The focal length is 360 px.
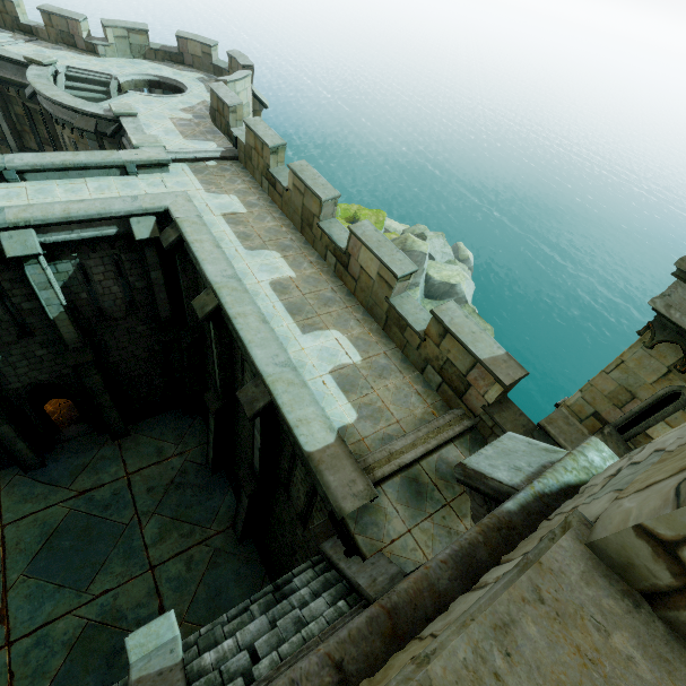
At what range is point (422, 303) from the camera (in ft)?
90.4

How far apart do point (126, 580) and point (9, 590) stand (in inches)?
144

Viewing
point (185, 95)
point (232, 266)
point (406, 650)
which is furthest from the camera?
point (185, 95)

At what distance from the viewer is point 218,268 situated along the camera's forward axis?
967cm

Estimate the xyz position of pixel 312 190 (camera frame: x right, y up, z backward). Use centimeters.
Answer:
(-93, 463, -1107)

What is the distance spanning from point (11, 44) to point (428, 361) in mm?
26538

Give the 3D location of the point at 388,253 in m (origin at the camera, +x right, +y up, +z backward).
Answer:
(1.16, 2.30, -9.39)

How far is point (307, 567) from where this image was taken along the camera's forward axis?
281 inches

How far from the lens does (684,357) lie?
5631mm

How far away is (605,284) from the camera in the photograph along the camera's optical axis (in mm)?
63539

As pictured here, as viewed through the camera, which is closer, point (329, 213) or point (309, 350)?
point (309, 350)

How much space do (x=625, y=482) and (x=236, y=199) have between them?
14.1 meters

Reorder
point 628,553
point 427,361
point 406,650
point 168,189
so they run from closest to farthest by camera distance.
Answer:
point 628,553
point 406,650
point 427,361
point 168,189

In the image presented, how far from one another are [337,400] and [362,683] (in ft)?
22.8

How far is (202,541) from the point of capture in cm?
1432

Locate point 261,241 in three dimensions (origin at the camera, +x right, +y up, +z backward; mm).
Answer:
(-2673, 3330, -11889)

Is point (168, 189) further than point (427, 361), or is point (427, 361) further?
point (168, 189)

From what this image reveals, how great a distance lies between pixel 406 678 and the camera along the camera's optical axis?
923 millimetres

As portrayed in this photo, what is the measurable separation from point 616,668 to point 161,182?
51.6 feet

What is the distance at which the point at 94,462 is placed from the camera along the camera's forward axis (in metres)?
15.5

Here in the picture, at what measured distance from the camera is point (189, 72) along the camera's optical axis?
20966 millimetres

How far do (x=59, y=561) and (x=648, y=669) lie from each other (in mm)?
17956

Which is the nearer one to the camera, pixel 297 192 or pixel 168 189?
pixel 297 192
